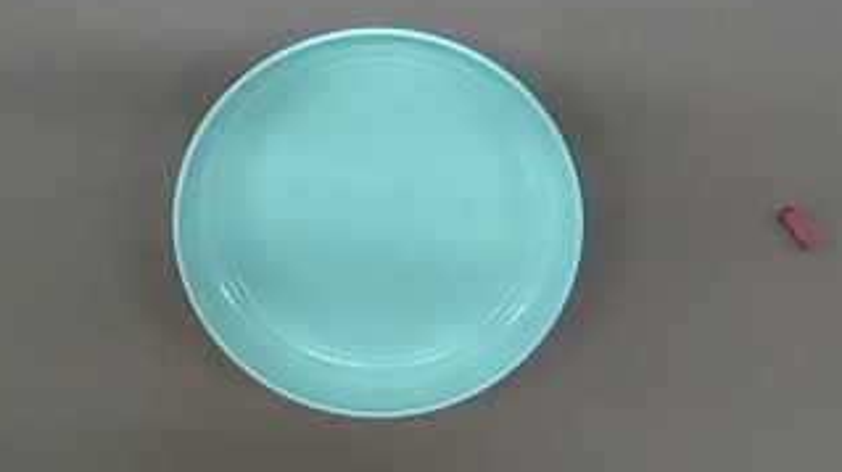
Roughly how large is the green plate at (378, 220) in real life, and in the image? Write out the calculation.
Physical size ≈ 19.6 cm
Edges: (175, 222), (582, 222)
Size in the image = 582 - 175 = 407 px
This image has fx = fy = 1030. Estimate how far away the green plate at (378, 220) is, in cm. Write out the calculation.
Depth = focal length · physical size / size in the image = 1030 · 19.6 / 407 = 49.6 cm
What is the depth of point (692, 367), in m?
0.543
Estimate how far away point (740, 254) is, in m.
0.528
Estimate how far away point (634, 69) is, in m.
0.505
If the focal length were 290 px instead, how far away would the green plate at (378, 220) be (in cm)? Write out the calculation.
Depth = focal length · physical size / size in the image = 290 · 19.6 / 407 = 14.0 cm
